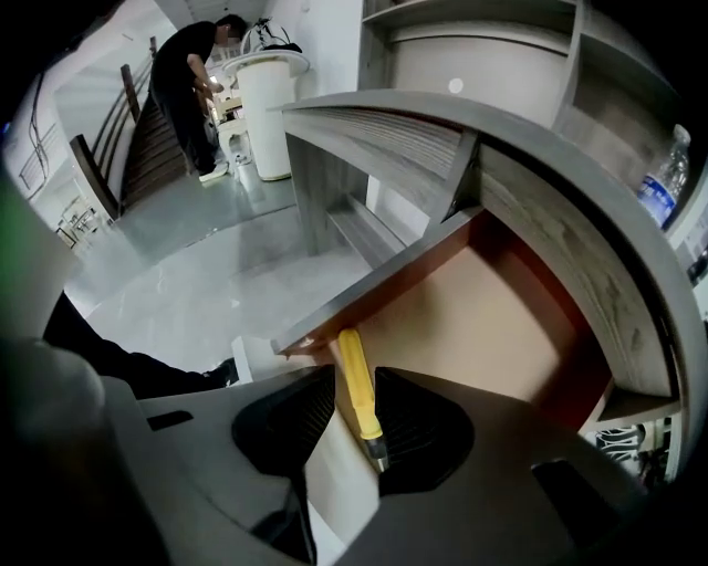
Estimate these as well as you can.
**Question:** How much distance separates the camera from the surface at (370,342)?
1. 11.9 inches
2. 6.1 inches
**Answer:** 2

**Question:** Is the surface at (242,179) nearer to the point the photo was taken from than the surface at (293,290)?
1. Yes
2. No
**Answer:** 2

**Question:** how far apart the surface at (303,231) and the surface at (242,179)
1. 29.6 inches
2. 20.1 inches
**Answer:** 1

**Question:** I want to know how far the surface at (303,231) is from the camera.
1. 6.7 inches
2. 14.2 inches
3. 30.4 inches
4. 3.1 inches
**Answer:** 3

**Question:** What's the depth of the surface at (325,335) in this frame?
1. 1.8 inches
2. 9.2 inches
3. 5.3 inches
4. 3.1 inches
**Answer:** 3

